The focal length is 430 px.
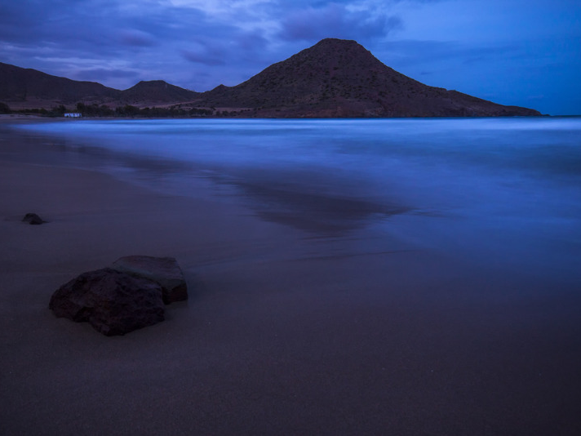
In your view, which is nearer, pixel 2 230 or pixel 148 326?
pixel 148 326

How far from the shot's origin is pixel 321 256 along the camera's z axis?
3.50m

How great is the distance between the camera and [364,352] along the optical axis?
2.08 m

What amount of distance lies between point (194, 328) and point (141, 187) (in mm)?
4770

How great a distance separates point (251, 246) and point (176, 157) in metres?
9.14

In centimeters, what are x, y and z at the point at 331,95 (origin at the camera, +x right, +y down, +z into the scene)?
(767, -2295, 7990)

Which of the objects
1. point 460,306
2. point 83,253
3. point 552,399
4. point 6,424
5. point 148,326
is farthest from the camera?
point 83,253

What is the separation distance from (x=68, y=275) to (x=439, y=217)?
424 cm

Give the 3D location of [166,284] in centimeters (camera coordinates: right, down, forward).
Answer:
(-73, 39, 247)

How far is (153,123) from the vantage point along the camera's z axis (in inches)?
1762

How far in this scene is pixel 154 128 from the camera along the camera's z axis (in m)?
32.0

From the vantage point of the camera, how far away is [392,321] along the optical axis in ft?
7.90

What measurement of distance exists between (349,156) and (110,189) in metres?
8.84

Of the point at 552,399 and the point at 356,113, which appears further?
the point at 356,113

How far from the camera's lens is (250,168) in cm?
991

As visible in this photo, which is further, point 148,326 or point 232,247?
point 232,247

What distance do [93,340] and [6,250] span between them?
1.71 m

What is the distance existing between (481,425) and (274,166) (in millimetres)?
9011

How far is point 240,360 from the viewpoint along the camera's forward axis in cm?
198

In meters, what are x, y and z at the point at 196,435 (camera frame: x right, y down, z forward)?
(-0.34, 0.79, 1.54)

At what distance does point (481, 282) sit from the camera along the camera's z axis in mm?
3043

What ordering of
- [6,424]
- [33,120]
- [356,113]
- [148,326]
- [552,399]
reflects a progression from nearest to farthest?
[6,424]
[552,399]
[148,326]
[33,120]
[356,113]

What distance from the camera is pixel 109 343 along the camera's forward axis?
80.9 inches
